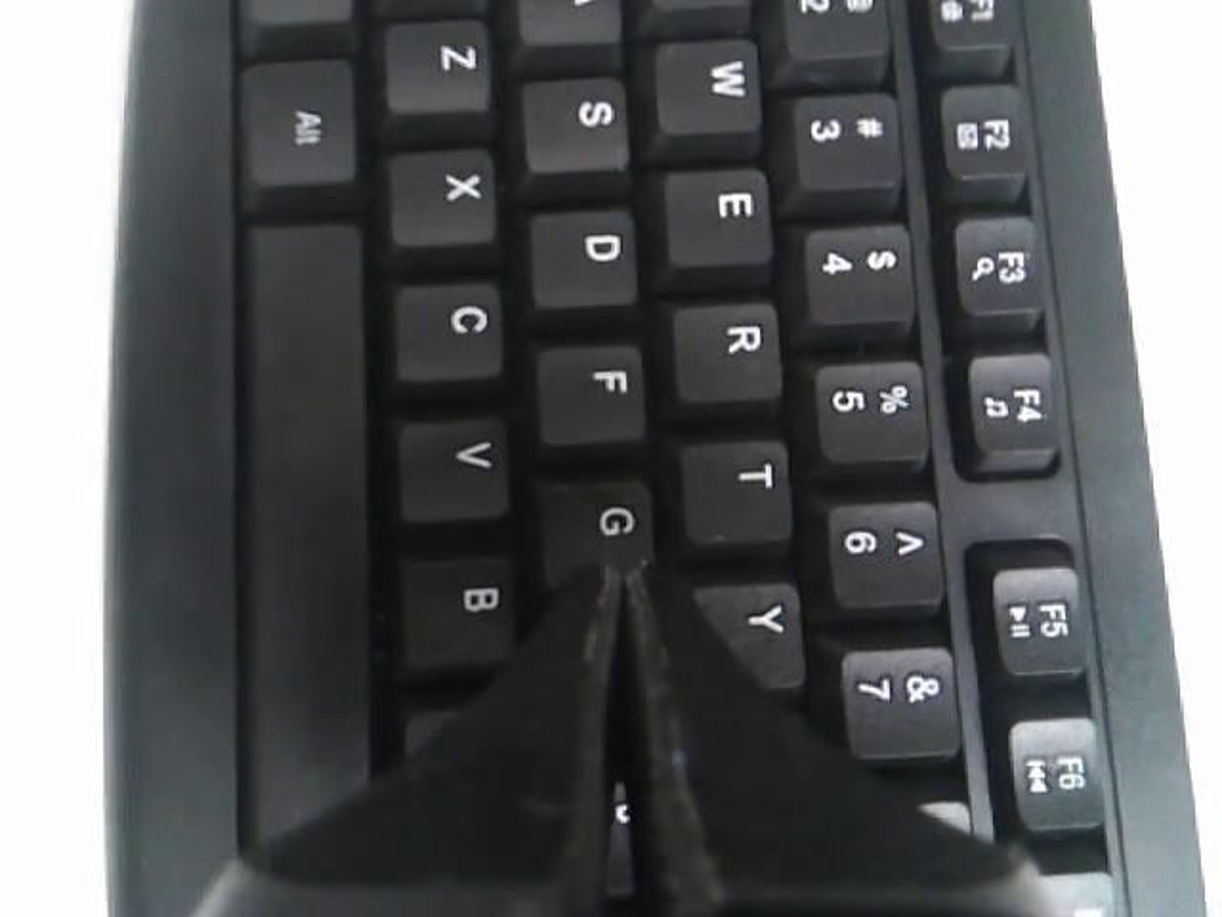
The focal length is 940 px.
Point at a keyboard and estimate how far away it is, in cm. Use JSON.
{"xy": [510, 295], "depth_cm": 13.2}
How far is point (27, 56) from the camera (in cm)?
15.3
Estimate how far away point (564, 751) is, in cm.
7.2
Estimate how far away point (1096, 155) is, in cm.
13.7
